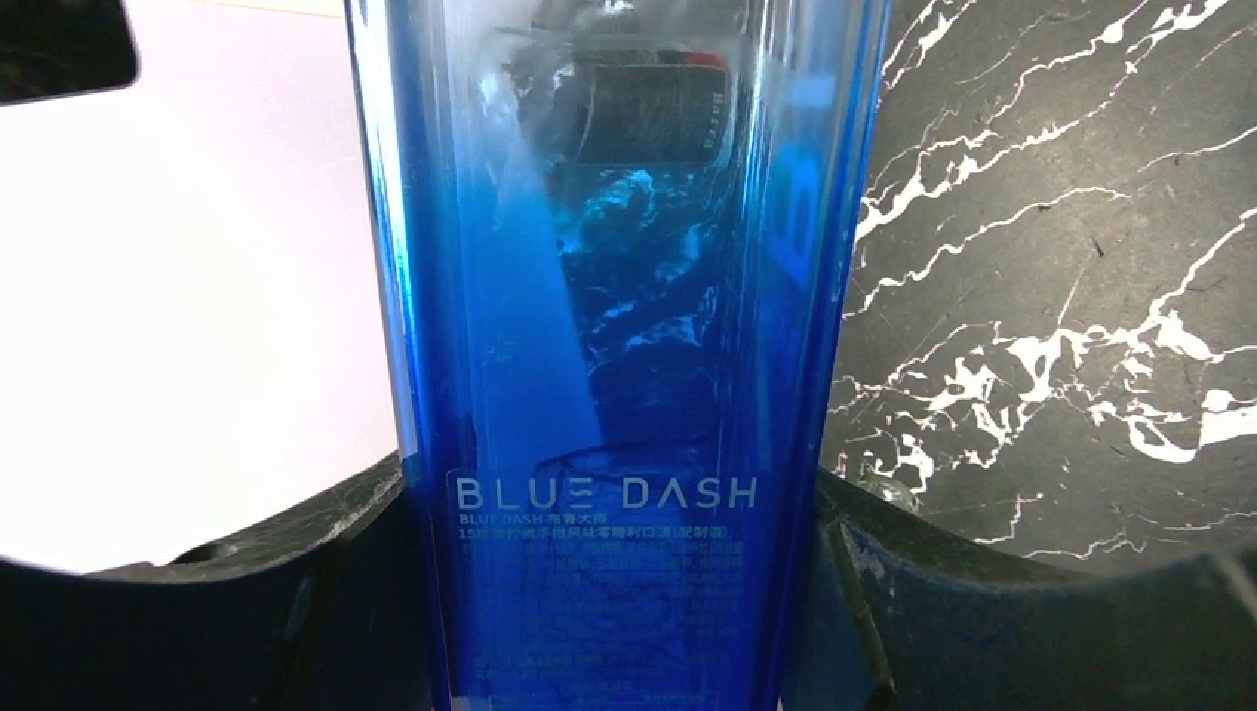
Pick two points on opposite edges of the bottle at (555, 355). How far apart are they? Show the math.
Real size: about 5.8 cm
Endpoints: (390, 355), (832, 355)
Apparent size = 832 - 390 = 442 px
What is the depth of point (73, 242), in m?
0.582
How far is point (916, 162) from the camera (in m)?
0.311
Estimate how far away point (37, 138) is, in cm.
58.8
